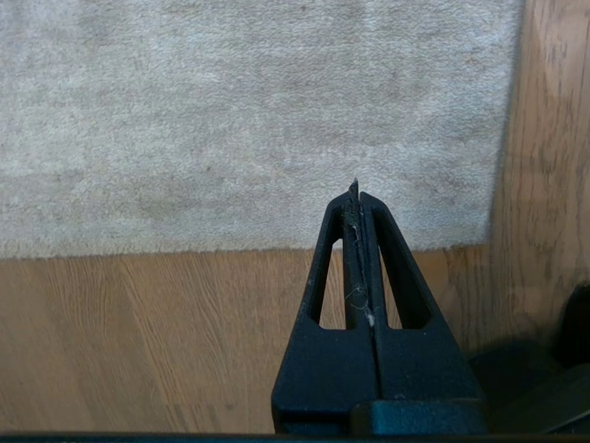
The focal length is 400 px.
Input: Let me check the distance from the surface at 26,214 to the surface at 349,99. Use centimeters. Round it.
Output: approximately 44 centimeters
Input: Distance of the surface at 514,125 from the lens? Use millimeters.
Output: approximately 433 millimeters
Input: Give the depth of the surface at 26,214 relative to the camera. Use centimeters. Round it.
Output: approximately 54 centimeters
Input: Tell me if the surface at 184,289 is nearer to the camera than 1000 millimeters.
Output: yep
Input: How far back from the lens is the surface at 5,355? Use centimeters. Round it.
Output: approximately 68 centimeters
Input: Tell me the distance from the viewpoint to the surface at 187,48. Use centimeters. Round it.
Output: approximately 43 centimeters
